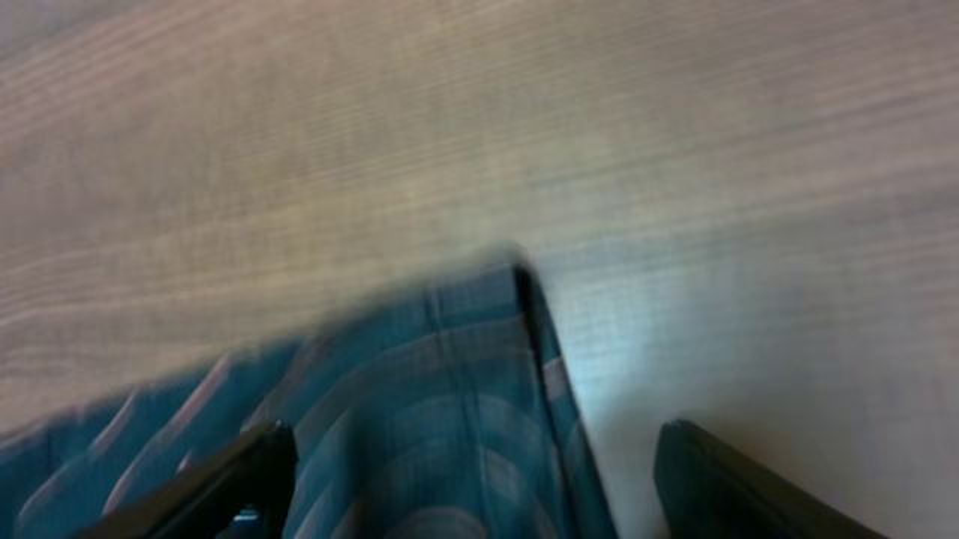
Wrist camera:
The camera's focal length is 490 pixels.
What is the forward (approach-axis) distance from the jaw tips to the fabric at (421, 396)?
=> Around 0.024 meters to go.
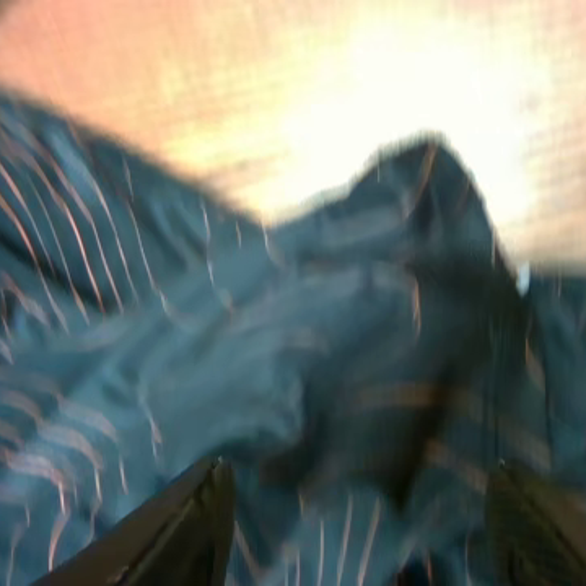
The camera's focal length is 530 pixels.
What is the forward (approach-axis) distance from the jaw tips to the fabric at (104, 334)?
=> Around 0.115 meters to go.
